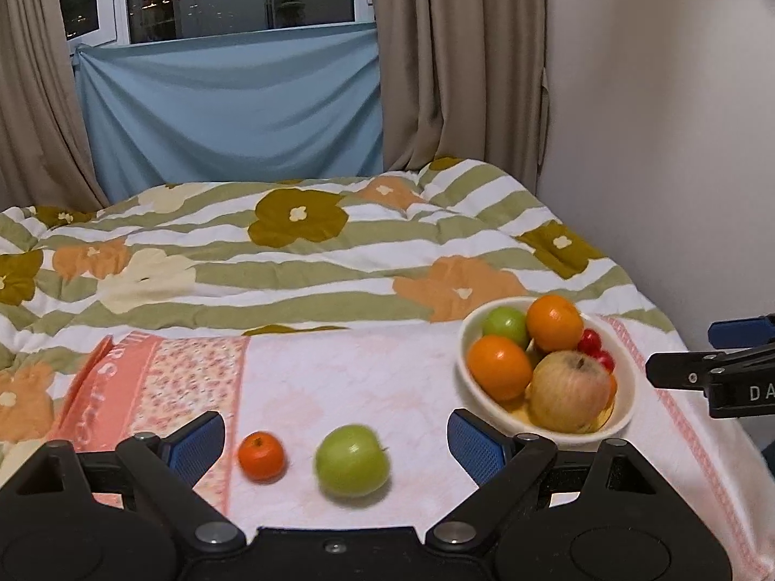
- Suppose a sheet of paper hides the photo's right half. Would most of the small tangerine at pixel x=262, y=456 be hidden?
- no
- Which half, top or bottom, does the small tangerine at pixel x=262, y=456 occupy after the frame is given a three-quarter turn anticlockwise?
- top
